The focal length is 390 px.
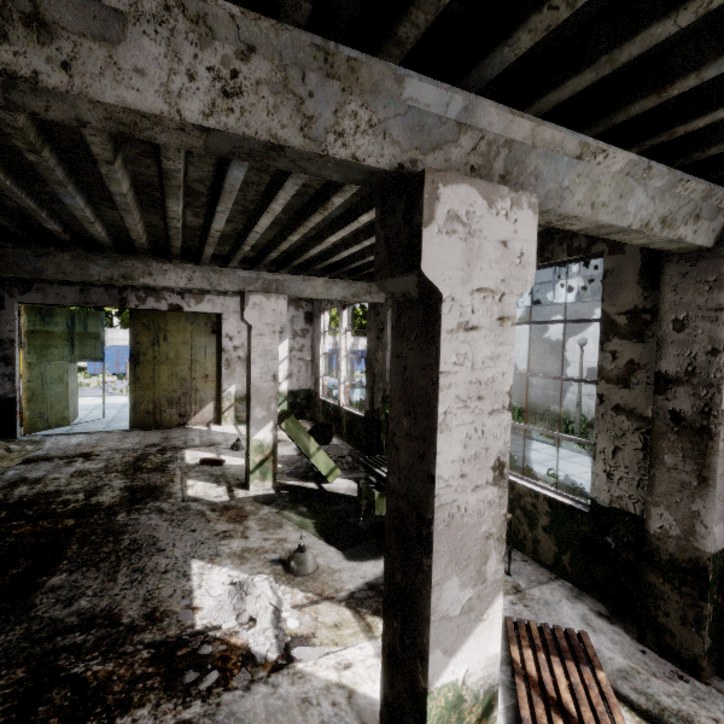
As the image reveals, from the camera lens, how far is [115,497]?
7139mm

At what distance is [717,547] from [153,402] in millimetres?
13564

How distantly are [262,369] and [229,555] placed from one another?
3.41 m

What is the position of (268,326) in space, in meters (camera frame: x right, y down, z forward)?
(-1.86, -0.71, 7.64)

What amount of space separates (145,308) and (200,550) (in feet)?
30.1

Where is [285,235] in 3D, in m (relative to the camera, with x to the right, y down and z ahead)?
(-1.13, -1.85, 5.64)

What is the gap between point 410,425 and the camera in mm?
2374

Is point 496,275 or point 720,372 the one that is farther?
point 720,372

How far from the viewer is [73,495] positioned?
283 inches

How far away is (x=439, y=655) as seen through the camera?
223 centimetres

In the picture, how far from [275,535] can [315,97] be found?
5.84 m

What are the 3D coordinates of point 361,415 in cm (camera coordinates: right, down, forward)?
(-3, 147, 1061)

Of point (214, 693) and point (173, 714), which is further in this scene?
point (214, 693)

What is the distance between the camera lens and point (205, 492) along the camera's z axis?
24.6 ft

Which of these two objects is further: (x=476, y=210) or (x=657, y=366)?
(x=657, y=366)

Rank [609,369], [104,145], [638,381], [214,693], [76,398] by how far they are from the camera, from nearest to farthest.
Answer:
1. [104,145]
2. [214,693]
3. [638,381]
4. [609,369]
5. [76,398]

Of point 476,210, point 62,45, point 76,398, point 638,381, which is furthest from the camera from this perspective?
point 76,398

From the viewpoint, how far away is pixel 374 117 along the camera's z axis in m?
1.93

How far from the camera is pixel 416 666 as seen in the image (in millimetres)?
2310

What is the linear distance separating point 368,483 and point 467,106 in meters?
4.84

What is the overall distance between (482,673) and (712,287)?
3690 mm

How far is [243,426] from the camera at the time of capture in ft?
43.6

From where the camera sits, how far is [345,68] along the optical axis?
1.76 metres
